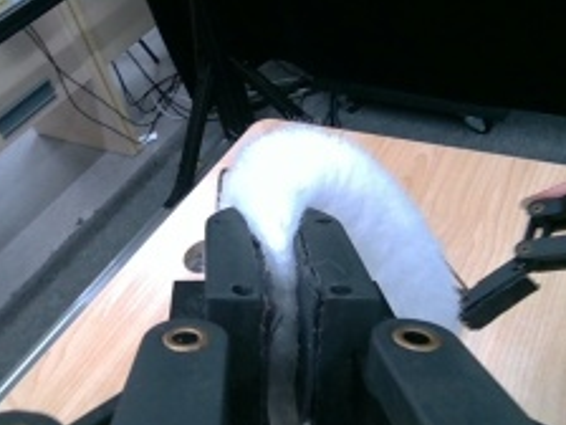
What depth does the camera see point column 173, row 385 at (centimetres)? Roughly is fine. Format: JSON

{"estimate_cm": 6}

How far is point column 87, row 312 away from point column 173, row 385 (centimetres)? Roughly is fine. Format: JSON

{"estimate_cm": 57}

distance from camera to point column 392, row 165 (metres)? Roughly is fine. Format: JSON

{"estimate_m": 0.66}

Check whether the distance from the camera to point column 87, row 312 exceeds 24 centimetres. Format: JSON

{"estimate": true}

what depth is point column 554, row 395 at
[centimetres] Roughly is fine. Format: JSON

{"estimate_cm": 44}

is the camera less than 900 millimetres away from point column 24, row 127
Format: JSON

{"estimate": false}

